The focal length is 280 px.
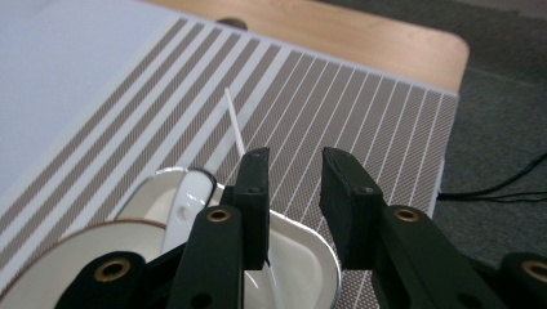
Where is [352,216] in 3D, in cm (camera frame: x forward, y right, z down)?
(7.6, 2.2, 1.7)

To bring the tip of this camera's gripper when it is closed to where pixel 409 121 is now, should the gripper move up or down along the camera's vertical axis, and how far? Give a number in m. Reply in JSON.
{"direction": "up", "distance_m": 0.035}

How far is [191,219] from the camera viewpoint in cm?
12.3

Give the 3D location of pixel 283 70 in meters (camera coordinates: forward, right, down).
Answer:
(0.261, 0.010, -0.080)

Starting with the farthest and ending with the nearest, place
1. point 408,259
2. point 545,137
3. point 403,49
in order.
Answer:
1. point 545,137
2. point 403,49
3. point 408,259

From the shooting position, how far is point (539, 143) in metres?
0.936

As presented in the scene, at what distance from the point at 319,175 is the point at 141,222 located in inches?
4.97

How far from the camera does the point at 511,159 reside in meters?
0.921

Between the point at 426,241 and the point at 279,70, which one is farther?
the point at 279,70

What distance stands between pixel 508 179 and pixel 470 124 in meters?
0.220

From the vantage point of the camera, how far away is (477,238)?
82.0cm

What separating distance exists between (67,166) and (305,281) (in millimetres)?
213

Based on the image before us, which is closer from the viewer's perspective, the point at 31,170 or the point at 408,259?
the point at 408,259

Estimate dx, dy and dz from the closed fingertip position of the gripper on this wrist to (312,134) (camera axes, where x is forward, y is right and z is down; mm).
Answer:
(115, 24, -25)

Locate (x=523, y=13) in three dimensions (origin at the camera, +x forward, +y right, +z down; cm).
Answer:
(119.2, 107.3, -60.7)

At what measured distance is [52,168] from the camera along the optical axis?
0.769 ft

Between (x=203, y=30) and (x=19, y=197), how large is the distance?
22.4 cm

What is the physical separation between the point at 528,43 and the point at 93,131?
1.541m

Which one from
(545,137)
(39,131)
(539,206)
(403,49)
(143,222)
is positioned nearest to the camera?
(143,222)

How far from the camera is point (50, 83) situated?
0.282 meters

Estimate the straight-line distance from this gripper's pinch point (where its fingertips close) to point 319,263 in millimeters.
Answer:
92

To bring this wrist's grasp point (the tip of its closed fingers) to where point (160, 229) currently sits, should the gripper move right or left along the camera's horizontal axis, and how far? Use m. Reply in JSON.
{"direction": "left", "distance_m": 0.062}

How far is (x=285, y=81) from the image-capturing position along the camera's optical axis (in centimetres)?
25.5

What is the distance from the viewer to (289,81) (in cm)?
25.4

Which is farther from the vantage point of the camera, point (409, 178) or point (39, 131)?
point (39, 131)

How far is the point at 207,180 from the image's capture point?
0.403 feet

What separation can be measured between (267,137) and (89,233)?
138 mm
